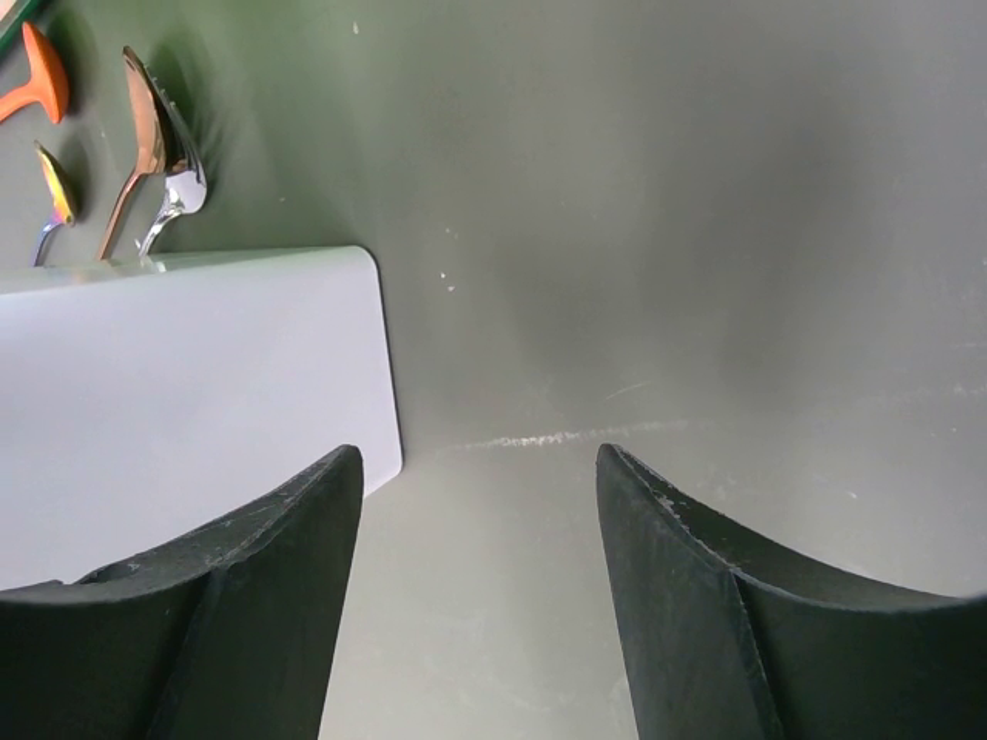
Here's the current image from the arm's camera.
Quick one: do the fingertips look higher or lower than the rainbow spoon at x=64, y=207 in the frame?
lower
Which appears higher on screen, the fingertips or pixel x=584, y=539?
the fingertips
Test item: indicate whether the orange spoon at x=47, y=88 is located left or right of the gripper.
left
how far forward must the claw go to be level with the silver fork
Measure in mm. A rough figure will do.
139 mm
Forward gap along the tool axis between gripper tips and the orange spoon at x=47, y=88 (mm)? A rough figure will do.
197 mm
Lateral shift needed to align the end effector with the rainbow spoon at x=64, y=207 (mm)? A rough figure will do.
left by 211 mm
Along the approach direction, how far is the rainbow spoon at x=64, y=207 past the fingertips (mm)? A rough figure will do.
177 mm
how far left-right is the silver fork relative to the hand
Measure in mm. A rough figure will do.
left by 123 mm
